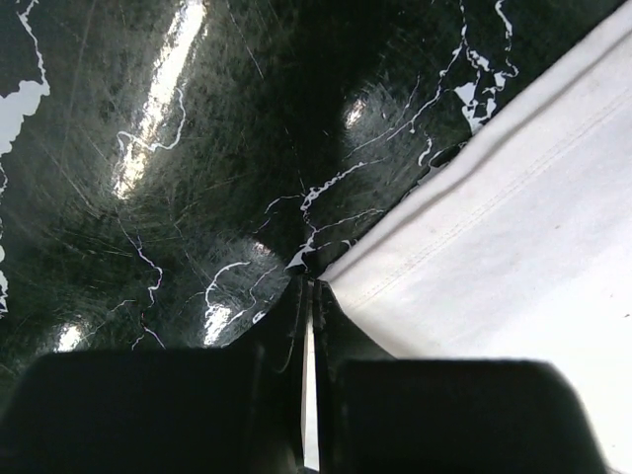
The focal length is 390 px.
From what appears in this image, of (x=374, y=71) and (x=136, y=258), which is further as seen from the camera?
(x=136, y=258)

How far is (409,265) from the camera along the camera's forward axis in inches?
6.11

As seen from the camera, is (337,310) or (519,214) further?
(519,214)

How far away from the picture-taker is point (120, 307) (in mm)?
156

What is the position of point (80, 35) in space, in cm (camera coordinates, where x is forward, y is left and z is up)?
(10.4, 6.5, 5.6)

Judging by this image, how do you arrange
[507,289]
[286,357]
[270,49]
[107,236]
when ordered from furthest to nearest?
[507,289] > [107,236] > [270,49] > [286,357]

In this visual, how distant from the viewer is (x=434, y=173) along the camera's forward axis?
134 millimetres

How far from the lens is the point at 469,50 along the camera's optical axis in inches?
4.44

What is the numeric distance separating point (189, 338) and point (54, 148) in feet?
0.298

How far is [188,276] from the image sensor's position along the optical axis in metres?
0.150

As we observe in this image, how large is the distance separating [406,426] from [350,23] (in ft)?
0.351

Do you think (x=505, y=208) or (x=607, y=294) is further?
(x=607, y=294)

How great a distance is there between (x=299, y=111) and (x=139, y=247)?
0.252 feet

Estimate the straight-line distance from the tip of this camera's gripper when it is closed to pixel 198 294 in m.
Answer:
0.047

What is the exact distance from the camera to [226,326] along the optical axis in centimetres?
16.6

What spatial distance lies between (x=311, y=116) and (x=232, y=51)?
0.095 ft

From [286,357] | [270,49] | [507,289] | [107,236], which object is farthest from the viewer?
[507,289]

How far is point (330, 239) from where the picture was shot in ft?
0.478

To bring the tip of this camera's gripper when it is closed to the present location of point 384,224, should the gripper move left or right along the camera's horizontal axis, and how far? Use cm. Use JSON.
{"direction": "right", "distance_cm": 2.7}

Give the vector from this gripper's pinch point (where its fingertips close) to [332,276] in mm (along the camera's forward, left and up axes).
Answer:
(6, -8, 5)

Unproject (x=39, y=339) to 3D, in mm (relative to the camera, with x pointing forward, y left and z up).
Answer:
(163, 119, -42)

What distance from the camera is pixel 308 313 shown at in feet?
0.361

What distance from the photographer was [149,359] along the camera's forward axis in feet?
0.112

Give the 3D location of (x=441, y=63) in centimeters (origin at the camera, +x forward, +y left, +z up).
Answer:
(11.4, -3.7, 5.3)

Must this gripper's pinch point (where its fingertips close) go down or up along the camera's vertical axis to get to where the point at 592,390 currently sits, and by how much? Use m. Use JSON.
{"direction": "down", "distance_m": 0.066}

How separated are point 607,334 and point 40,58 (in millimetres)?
256
